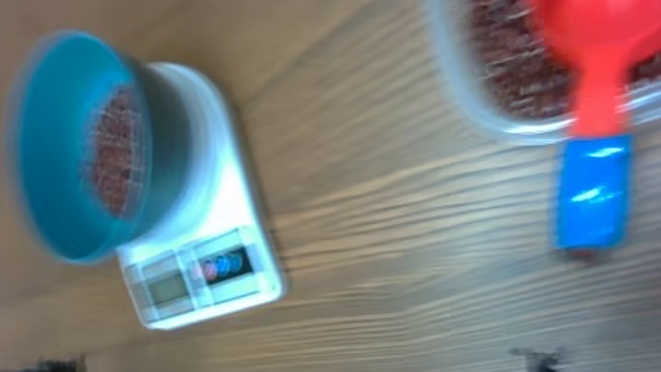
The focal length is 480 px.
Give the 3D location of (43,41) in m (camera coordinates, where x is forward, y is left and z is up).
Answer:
(0.533, 0.330, 0.165)

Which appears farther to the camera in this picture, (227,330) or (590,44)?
(227,330)

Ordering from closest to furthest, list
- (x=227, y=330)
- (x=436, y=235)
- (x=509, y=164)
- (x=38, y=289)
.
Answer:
(x=509, y=164) < (x=436, y=235) < (x=227, y=330) < (x=38, y=289)

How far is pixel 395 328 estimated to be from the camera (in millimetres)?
326

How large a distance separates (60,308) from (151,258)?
0.660 feet

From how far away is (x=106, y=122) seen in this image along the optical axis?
39.8cm

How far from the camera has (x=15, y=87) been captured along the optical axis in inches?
22.23

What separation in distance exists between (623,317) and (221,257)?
0.897 ft

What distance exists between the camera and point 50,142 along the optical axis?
39.5 centimetres

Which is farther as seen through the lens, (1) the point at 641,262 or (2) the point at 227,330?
(2) the point at 227,330

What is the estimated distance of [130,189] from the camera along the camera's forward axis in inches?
14.90

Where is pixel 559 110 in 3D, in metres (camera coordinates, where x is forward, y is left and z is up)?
(0.239, -0.111, 0.036)

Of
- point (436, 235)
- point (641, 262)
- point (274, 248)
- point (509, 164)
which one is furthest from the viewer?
point (274, 248)

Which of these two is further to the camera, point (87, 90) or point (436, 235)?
point (87, 90)

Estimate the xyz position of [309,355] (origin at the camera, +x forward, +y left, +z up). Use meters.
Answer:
(0.360, 0.017, -0.131)

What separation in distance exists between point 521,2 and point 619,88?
77mm

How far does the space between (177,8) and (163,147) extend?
6.93 inches

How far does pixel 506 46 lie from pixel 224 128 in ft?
0.70

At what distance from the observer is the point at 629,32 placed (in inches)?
8.32

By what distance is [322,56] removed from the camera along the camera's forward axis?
354 mm

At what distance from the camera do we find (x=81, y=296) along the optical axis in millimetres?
501

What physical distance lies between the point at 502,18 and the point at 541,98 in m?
0.05

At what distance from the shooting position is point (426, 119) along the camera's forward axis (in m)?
0.32
